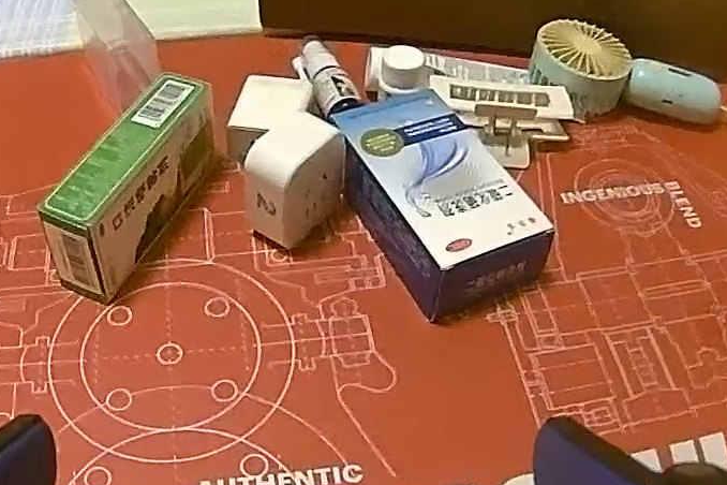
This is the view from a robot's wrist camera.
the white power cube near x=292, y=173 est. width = 6 centimetres
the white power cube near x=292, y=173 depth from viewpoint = 37 centimetres
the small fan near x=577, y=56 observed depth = 46 centimetres
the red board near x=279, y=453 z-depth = 33 centimetres
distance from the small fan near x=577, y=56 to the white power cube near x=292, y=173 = 21 centimetres
